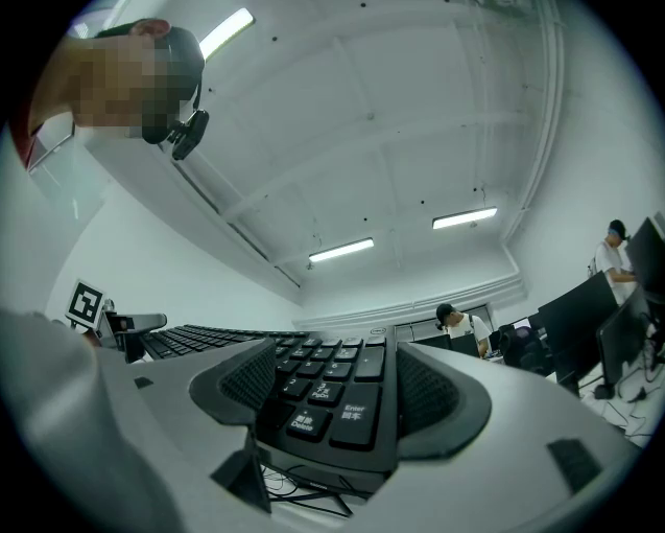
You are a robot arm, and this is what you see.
**camera to the spot at pixel (261, 134) distance pls
I need it in cm.**
Close to 167 cm.

**between the spot at pixel (404, 147) and the spot at pixel (379, 221) which is further from camera**
The spot at pixel (379, 221) sits farther back.

**How far does the camera sit from the spot at pixel (476, 244) in cm?**
It's about 276 cm away.

**Judge whether the spot at pixel (346, 178) lies more than 120 cm away from the camera.**
yep

**How far away from the viewer does the spot at pixel (435, 144) sit in cm?**
It's 169 cm away.

**What distance is the spot at pixel (191, 233) from the camera at in cm?**
Roughly 197 cm from the viewpoint.

